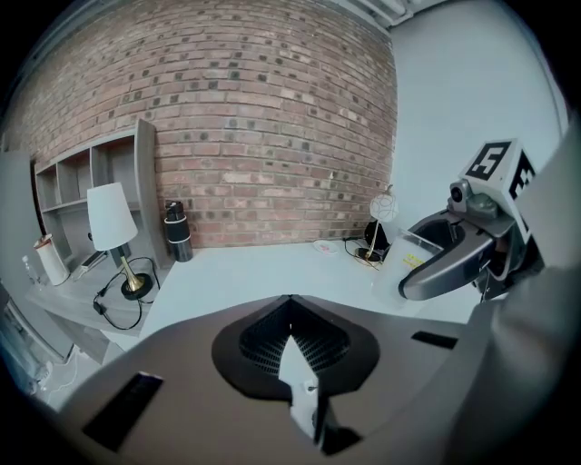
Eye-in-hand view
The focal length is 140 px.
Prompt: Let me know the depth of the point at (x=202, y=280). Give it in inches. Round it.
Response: It's 17 inches away.

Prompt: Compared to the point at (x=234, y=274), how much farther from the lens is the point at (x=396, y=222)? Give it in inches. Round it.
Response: Depth difference is 13 inches.

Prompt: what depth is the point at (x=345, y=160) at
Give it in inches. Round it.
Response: It's 27 inches away.

